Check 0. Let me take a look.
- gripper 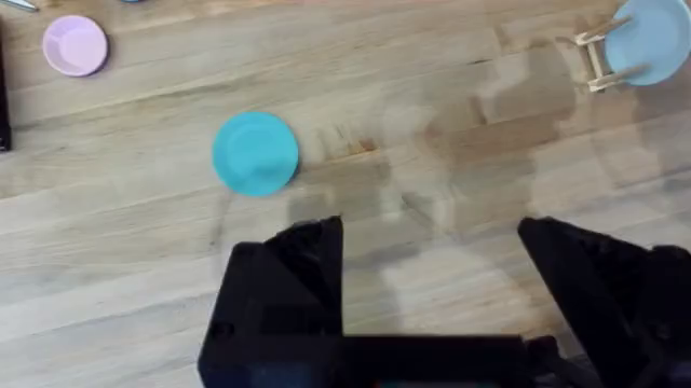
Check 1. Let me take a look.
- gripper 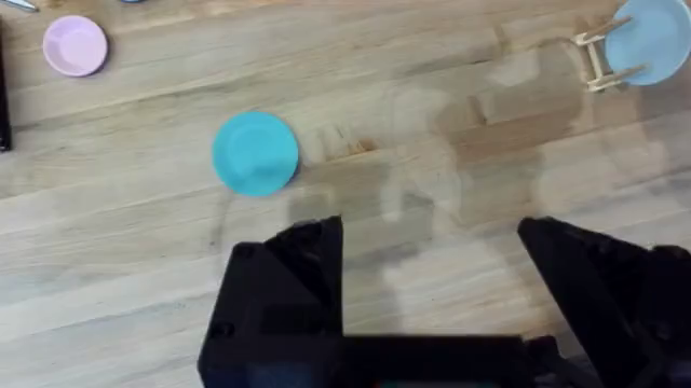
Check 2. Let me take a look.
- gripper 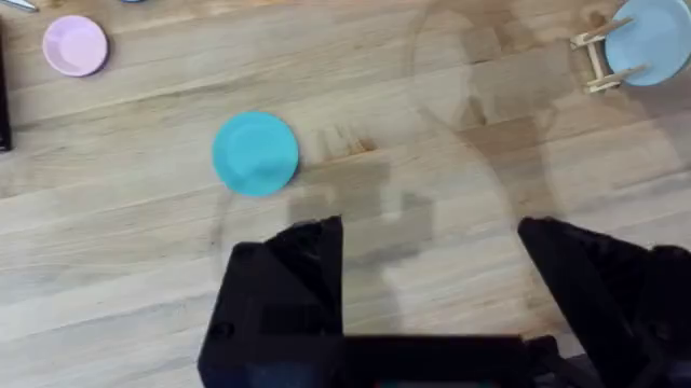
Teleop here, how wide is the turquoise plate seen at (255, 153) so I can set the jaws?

About 0.117 m.

